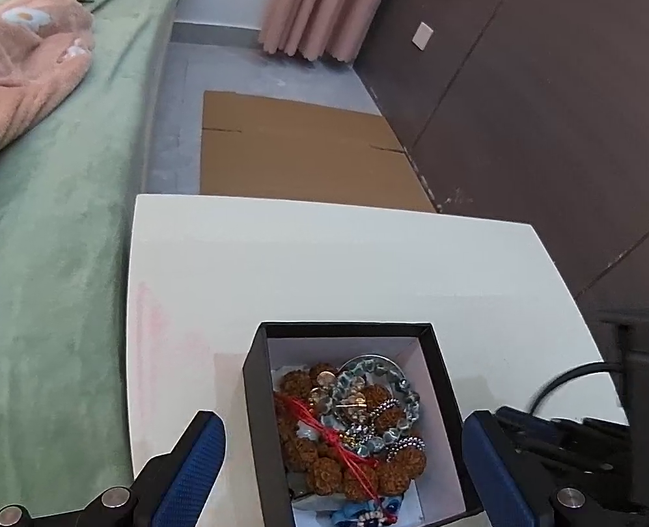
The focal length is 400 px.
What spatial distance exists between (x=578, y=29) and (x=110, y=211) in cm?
96.0

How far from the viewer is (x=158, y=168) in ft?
3.083

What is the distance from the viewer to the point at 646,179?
0.558 meters

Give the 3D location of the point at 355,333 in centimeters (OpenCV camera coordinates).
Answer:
(1.7, 3.8, 21.5)

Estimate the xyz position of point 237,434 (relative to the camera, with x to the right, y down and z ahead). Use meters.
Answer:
(-0.050, 0.094, 0.206)

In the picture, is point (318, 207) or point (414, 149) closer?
point (318, 207)

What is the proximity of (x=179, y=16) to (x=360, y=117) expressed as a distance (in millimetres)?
862

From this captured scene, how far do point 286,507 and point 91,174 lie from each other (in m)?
0.300

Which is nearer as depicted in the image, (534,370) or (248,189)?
(534,370)

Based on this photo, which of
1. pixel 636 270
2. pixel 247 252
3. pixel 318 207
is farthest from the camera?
pixel 636 270

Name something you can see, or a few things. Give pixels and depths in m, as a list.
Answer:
- bed (32,378): 0.182 m

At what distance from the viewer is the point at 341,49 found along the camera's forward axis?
1.521 metres

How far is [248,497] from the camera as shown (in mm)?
184

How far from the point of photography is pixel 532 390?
294mm

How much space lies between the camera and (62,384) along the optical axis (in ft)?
0.621

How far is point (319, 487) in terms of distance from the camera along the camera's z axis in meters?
0.167

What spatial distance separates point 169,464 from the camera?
0.261ft

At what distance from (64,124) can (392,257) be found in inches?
13.69
